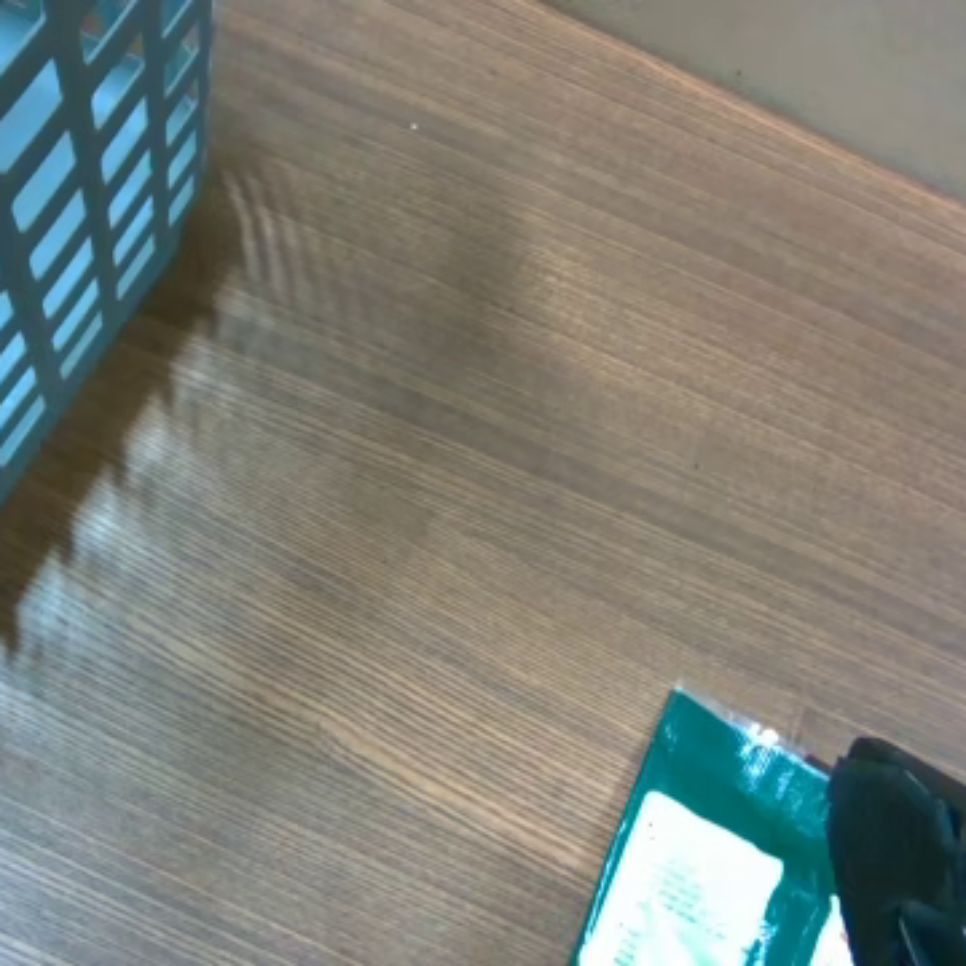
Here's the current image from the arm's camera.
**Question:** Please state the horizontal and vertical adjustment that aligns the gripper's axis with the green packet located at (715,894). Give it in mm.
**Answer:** 114 right, 188 down

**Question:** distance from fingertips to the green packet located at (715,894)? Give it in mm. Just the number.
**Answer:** 259

